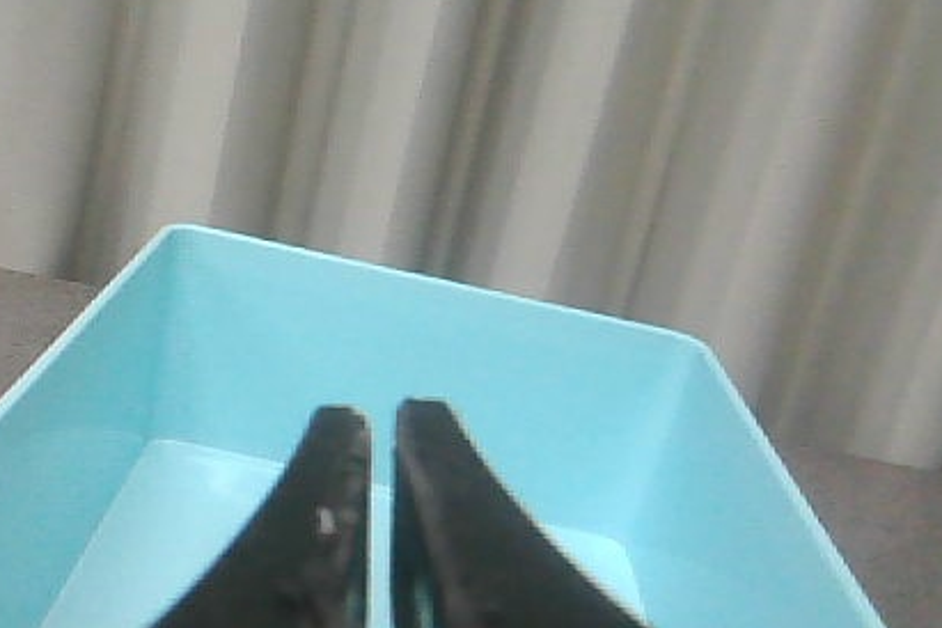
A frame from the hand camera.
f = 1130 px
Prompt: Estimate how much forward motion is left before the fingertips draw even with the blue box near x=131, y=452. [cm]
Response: 31.7

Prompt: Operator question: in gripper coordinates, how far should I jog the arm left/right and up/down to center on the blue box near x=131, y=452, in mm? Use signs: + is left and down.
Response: (100, 188)

